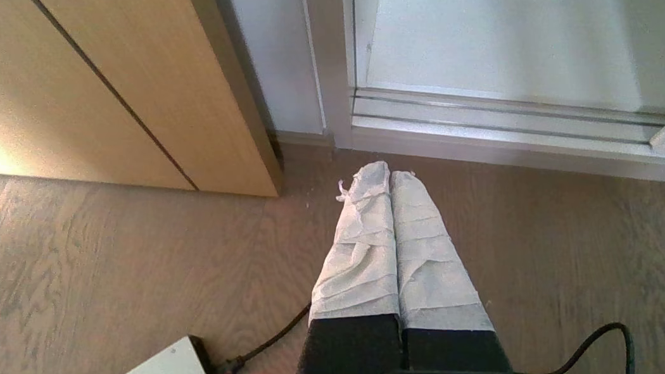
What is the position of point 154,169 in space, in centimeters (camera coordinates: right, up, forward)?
(-30.6, 3.0, 71.9)

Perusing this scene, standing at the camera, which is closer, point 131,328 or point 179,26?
point 179,26

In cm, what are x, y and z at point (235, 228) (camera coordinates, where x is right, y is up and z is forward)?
(-17.4, -7.5, 74.8)

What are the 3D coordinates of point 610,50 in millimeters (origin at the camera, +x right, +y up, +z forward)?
(477, 234, 691)

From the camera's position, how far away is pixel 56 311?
2.260 feet

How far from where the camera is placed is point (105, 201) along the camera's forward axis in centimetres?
79.1

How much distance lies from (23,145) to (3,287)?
0.25m

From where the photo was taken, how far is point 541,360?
608mm

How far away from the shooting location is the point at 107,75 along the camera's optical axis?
49.7 cm

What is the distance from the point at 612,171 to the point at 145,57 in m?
0.77

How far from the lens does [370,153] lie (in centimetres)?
81.2

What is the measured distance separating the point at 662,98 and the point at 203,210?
2.620 feet

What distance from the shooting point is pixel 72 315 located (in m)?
0.69

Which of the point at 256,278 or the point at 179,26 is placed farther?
the point at 256,278

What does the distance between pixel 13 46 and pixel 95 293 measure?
41.3cm

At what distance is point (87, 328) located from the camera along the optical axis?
2.210 feet

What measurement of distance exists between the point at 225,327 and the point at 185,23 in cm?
46.2

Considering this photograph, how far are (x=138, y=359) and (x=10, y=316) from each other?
9.33 inches

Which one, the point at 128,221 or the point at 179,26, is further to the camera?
the point at 128,221

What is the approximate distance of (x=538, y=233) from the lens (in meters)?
0.70

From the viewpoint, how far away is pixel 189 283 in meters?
0.70
